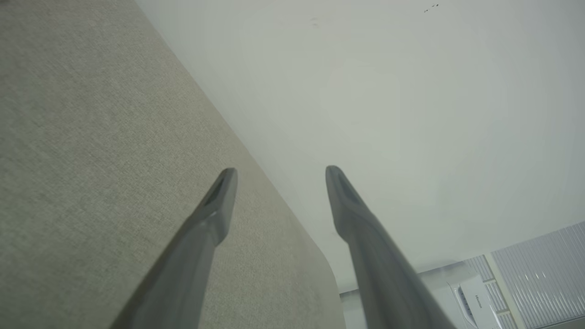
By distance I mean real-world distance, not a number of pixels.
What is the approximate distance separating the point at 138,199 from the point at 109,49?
17.3 cm

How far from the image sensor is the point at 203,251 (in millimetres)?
72

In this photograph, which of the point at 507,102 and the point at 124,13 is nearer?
the point at 124,13

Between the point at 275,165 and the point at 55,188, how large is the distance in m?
0.597

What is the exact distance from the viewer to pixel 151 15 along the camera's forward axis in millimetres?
489

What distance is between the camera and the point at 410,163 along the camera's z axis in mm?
756

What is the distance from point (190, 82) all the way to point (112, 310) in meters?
0.335

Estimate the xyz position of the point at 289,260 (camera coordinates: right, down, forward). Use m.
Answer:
(-0.003, 0.193, 0.417)

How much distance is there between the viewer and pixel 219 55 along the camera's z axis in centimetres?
54.6

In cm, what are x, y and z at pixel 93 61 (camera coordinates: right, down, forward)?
(-19.3, -9.4, 21.0)

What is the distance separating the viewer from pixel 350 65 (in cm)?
57.2

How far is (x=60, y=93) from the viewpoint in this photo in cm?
16.9

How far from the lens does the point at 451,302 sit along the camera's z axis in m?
0.979

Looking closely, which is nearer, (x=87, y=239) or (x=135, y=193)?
(x=87, y=239)

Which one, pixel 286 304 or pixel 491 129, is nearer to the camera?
pixel 286 304

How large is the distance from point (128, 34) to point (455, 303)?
1.448m

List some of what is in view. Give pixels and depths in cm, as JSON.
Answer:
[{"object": "pale wall", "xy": [411, 91], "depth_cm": 61.8}]

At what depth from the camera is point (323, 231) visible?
0.925 m
